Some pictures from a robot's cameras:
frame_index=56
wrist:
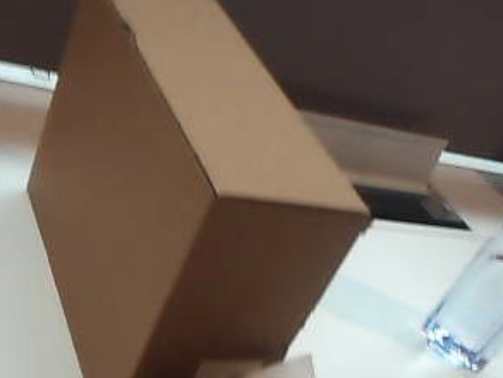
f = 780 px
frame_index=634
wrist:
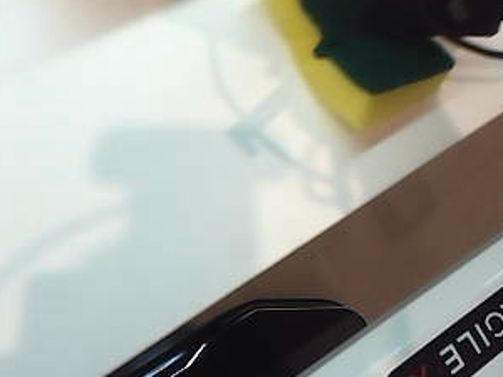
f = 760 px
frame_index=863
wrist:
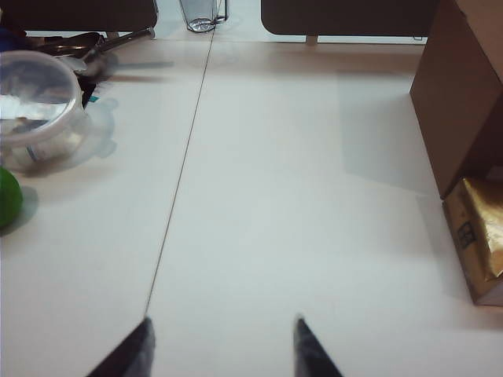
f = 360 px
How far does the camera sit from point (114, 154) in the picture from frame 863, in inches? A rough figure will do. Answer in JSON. {"value_in": 21}
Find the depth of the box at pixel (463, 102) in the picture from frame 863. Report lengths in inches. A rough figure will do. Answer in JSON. {"value_in": 17}
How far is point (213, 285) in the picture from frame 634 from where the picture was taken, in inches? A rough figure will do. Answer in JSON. {"value_in": 14}
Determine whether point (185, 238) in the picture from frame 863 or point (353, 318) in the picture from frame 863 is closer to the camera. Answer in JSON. {"value": "point (353, 318) in the picture from frame 863"}
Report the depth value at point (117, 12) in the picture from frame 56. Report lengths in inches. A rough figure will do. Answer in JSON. {"value_in": 18}
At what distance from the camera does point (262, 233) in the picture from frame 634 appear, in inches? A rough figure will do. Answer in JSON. {"value_in": 15}
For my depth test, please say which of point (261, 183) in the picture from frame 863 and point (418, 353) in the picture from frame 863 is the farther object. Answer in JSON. {"value": "point (261, 183) in the picture from frame 863"}
